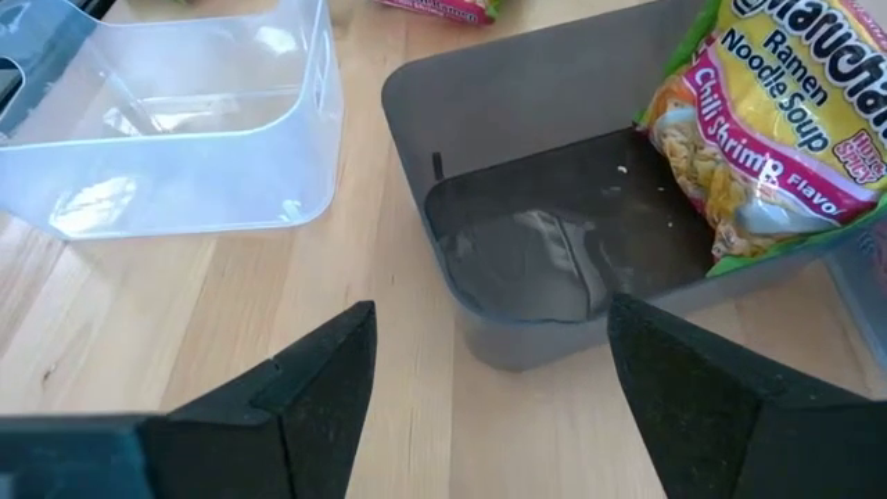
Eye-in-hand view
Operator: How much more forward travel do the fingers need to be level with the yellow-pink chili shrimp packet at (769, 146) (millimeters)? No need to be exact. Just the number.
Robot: 97
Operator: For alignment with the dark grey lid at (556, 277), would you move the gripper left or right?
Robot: right
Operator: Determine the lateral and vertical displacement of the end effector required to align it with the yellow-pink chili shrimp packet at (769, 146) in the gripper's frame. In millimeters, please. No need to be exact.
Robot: 128 right, 30 up
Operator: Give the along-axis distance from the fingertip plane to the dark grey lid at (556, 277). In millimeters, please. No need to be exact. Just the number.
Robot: 120
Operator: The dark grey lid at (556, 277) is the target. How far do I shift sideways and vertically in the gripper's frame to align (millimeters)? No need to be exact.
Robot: 49 right, 42 down
